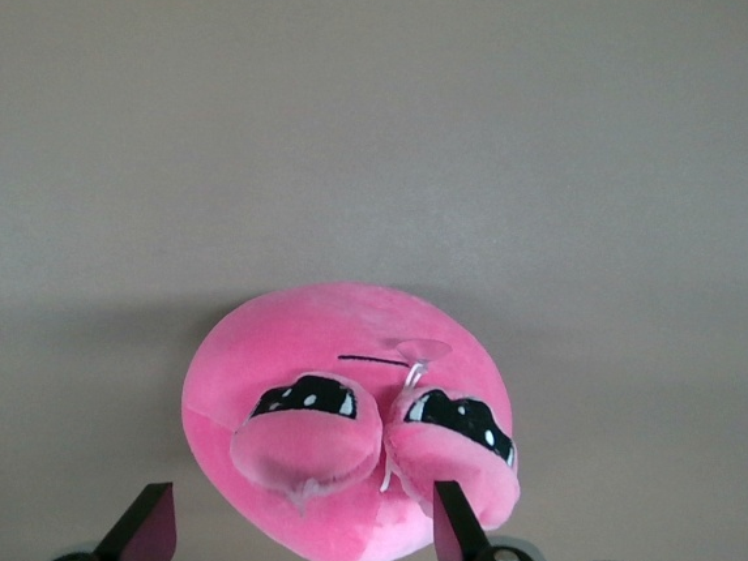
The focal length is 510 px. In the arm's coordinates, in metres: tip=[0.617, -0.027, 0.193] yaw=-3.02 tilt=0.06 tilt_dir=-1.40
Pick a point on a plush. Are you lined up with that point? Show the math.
Plush: at (338, 397)
Going straight down, the gripper lands at: (305, 481)
Error right in the picture ≈ 0.012 m
Error up in the picture ≈ 0.024 m
Picture right, in the arm's axes = (cos(yaw), sin(yaw)) = (cos(-3.02), sin(-3.02)) = (-0.993, -0.121)
Picture up, in the arm's axes = (-sin(yaw), cos(yaw)) = (0.121, -0.993)
Move = error right · picture right + error up · picture up = 0.012 · (-0.993, -0.121) + 0.024 · (0.121, -0.993) = (-0.009, -0.025) m
New position = tip + move = (0.617, -0.027) + (-0.009, -0.025) = (0.608, -0.052) m
Distance to move = √((-0.009)² + (-0.025)²) = 0.027 m
Lined up (within 0.02 m)? 0.027 ≥ 0.02, so no
